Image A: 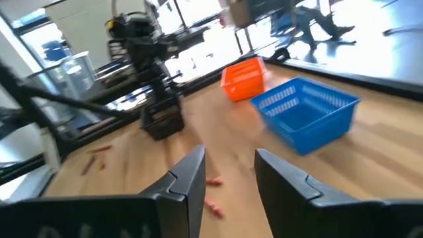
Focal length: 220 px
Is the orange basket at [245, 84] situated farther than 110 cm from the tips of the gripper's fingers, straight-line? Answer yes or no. No.
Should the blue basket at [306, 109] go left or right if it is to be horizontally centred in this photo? Left.
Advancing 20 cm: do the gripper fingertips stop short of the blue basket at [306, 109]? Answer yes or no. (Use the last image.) Yes.
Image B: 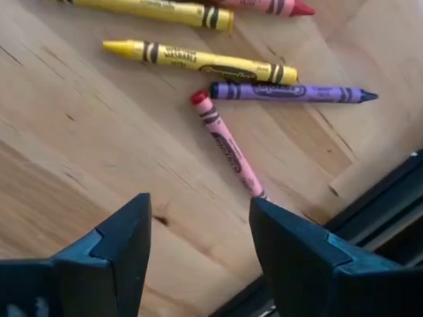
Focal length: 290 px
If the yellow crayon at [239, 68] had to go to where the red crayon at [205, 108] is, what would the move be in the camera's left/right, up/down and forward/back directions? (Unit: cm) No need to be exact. 2 cm left / 2 cm down / 1 cm forward.
